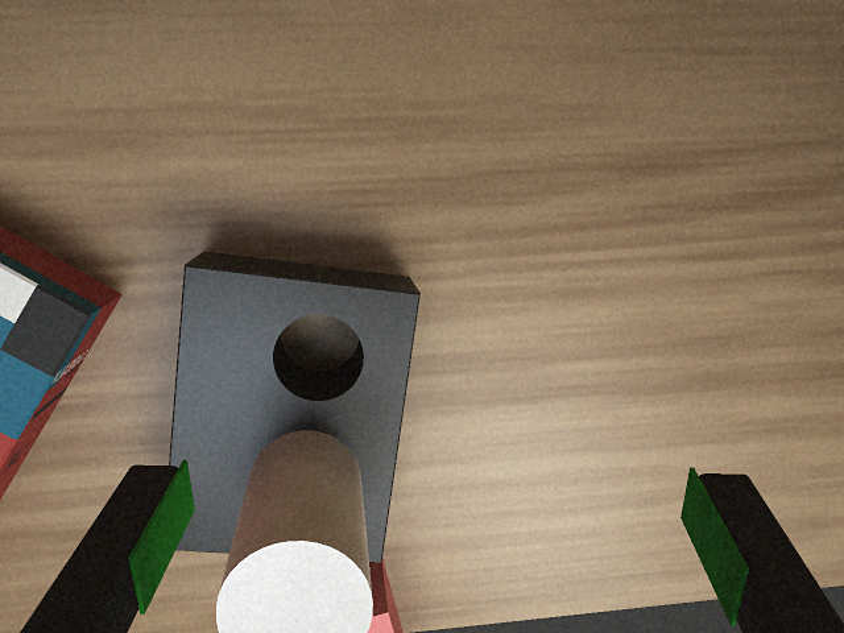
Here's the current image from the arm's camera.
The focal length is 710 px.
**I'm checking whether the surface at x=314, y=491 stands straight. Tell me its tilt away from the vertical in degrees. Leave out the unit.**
0

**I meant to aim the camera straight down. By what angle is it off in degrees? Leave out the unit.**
14

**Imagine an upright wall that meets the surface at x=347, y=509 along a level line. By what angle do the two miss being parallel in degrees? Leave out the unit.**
0

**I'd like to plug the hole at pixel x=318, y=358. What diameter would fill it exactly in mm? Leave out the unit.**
25

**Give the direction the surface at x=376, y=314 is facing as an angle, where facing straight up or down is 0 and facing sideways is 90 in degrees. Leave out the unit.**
0

